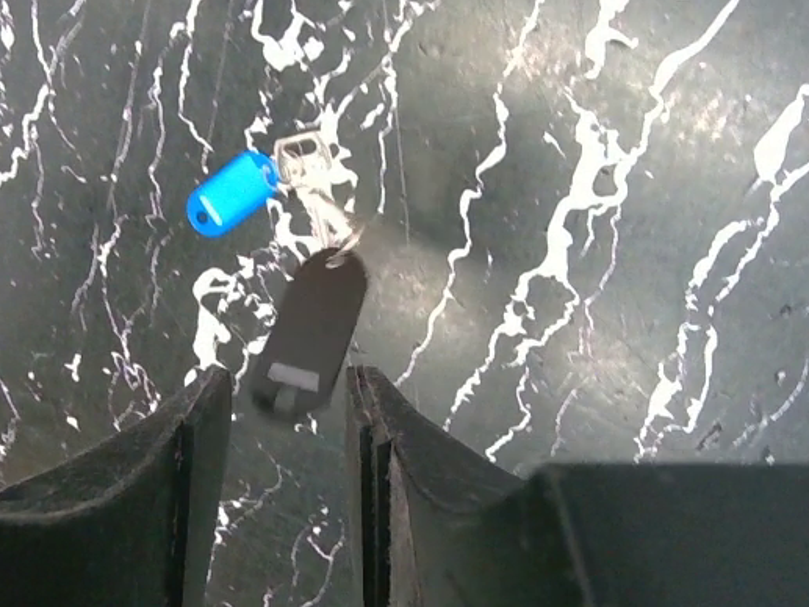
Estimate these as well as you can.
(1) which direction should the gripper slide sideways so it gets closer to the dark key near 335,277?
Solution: right
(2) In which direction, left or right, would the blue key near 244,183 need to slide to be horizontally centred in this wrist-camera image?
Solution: right
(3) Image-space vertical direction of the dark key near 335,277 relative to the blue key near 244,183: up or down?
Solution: down
